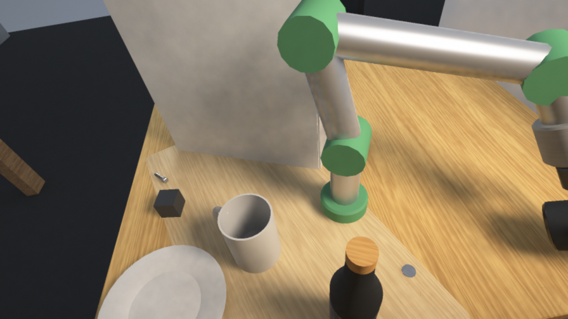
Question: What distance separates the mug near (x=247, y=224) from the camera?
Answer: The mug near (x=247, y=224) is at a depth of 54.7 centimetres.

Question: Give the depth of the spot at (x=357, y=23) relative to the camera.
Answer: The picture puts the spot at (x=357, y=23) at a depth of 33.9 centimetres.

Question: how far away is the coin near (x=409, y=271) from the camera in this shot
Answer: The camera is separated from the coin near (x=409, y=271) by 48.4 centimetres.

Question: Distance of the bottle near (x=357, y=283) from the lens?
Answer: The distance between the lens and the bottle near (x=357, y=283) is 29.4 centimetres.

Question: Has the block near (x=169, y=203) got more than 30 centimetres of space between it and the camera? Yes or no?
Answer: Yes

